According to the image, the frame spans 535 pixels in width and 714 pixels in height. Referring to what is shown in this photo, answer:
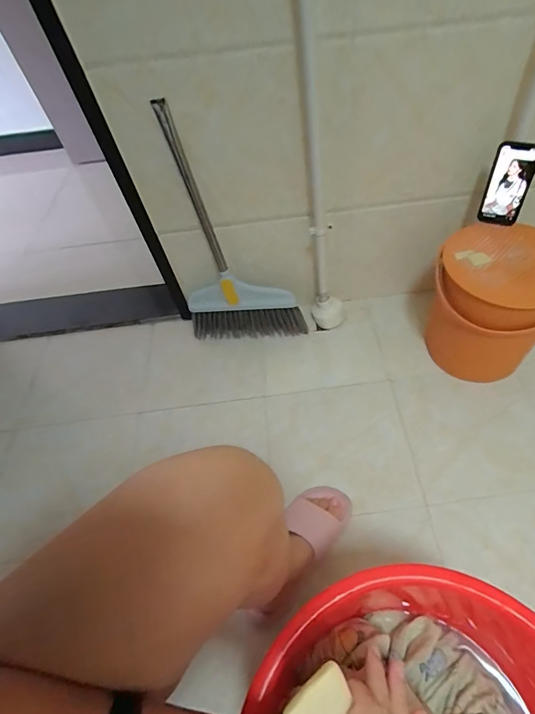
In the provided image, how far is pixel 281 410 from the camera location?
872 mm

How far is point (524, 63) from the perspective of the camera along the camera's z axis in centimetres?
66.0

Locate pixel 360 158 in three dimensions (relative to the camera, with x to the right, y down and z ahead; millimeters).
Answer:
(199, -408, 785)

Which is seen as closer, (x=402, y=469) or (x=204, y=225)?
(x=402, y=469)

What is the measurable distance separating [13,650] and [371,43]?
0.877 metres

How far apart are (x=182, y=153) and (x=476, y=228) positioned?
615mm

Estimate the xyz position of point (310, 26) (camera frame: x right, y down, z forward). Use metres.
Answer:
(0.070, -0.481, 0.575)

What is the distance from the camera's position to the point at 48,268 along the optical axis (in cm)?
143.6

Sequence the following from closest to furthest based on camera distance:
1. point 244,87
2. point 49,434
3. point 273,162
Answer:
point 244,87, point 273,162, point 49,434

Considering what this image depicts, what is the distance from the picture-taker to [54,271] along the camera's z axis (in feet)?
4.715

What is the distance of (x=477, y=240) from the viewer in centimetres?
74.9

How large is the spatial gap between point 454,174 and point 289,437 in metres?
0.677

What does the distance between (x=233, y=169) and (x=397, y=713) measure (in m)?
0.870

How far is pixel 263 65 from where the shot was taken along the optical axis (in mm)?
672

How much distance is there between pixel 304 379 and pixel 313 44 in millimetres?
620

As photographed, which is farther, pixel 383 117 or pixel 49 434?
pixel 49 434

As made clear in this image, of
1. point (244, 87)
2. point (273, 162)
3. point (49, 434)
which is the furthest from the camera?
point (49, 434)

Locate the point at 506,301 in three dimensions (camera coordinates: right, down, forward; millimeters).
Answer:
(431, -99, 638)

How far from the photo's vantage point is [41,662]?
28.3 cm

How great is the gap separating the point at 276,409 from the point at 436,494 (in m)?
0.383

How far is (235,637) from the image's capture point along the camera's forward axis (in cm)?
60.7

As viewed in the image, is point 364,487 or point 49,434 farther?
point 49,434

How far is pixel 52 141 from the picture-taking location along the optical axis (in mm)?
1739
